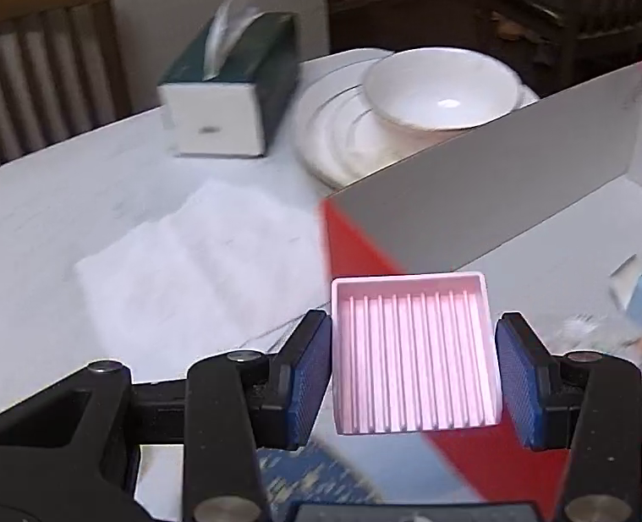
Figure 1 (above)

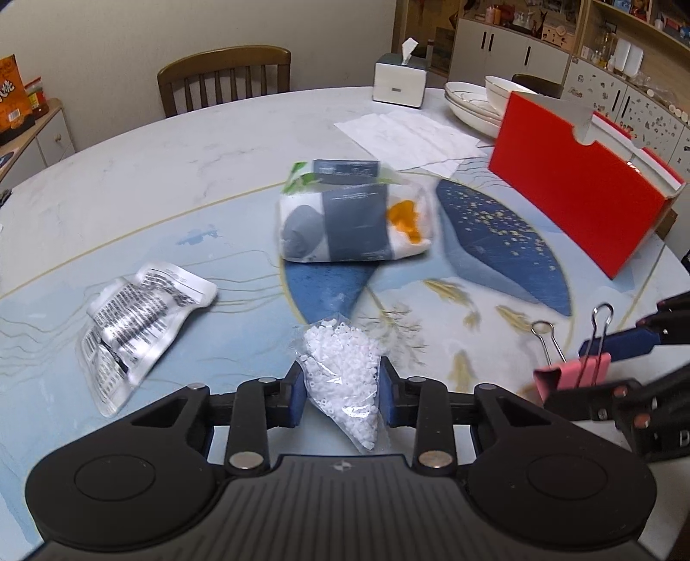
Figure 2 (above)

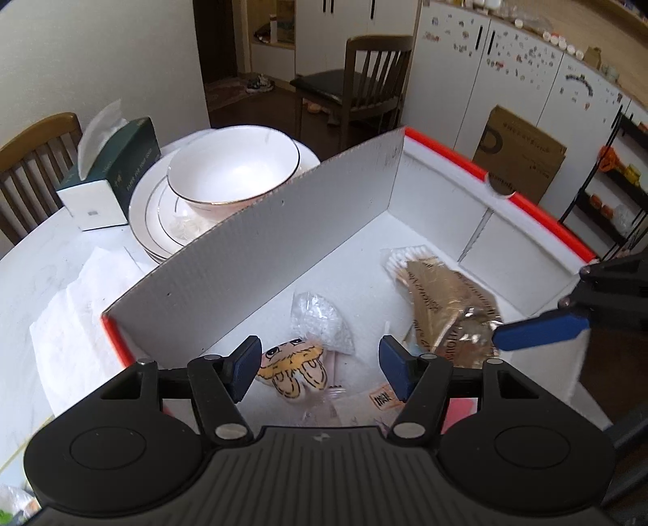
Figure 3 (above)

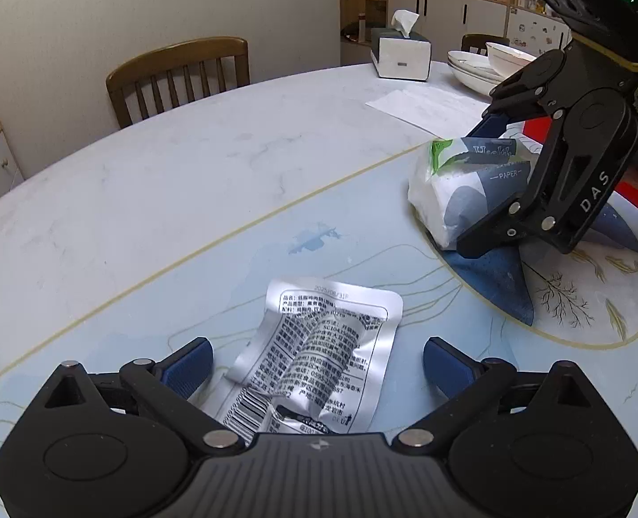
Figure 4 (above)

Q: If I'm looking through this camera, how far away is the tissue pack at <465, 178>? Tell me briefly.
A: 19 cm or so.
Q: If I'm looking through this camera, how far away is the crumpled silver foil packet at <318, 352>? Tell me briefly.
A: About 14 cm from the camera.
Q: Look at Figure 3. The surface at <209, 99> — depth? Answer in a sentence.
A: I'd estimate 215 cm.
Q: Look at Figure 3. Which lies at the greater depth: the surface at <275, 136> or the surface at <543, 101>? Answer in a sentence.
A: It's the surface at <543, 101>.
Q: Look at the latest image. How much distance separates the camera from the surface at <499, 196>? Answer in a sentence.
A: The camera is 19 cm from the surface at <499, 196>.
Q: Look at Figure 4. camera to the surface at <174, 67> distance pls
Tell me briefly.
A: Around 84 cm.
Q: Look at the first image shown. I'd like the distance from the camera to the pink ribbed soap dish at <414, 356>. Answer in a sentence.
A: It's 16 cm away.
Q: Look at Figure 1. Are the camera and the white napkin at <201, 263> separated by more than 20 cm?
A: Yes
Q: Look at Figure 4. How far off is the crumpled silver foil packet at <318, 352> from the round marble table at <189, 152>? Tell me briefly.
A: roughly 26 cm
